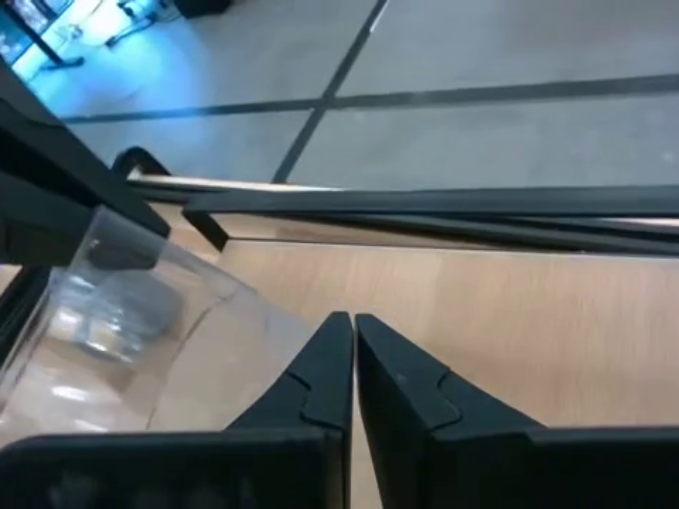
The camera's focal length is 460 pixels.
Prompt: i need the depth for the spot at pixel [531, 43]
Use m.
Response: 1.764 meters

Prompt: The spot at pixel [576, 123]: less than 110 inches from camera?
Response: yes

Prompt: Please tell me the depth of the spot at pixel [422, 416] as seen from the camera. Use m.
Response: 0.065 meters

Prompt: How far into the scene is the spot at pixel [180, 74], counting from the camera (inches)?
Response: 116.6 inches

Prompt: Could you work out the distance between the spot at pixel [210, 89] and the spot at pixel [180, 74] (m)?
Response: 0.472 meters

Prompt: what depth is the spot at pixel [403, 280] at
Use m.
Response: 0.184 meters

